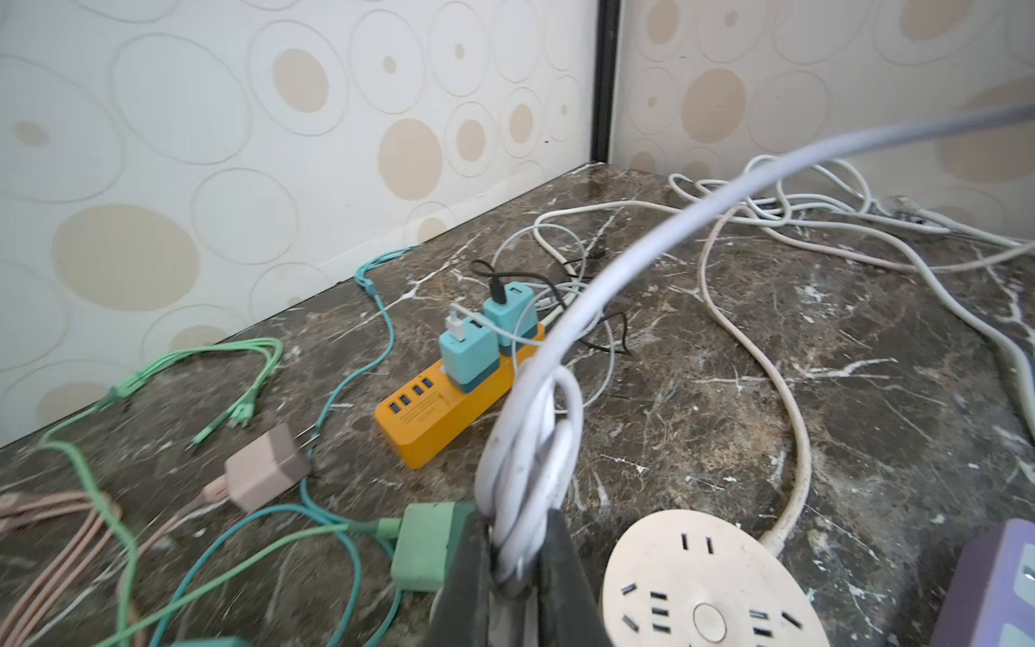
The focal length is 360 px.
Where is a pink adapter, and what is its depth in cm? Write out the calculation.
Position in the image: (266, 468)
Endpoints: (247, 445), (280, 494)
Size in the image = sqrt((280 - 247)^2 + (494 - 445)^2) = 59 px
Actual size: about 4.3 cm
Distance from the camera = focal length * actual size / size in the image = 360 * 4.3 / 59 = 26.2 cm
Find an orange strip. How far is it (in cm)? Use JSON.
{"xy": [448, 414], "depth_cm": 27.7}
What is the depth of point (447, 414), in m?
0.276
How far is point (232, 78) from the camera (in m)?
0.371
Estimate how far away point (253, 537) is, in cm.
25.0
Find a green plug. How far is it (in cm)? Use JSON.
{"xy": [426, 538], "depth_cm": 21.5}
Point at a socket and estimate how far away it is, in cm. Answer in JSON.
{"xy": [705, 583], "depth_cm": 18.4}
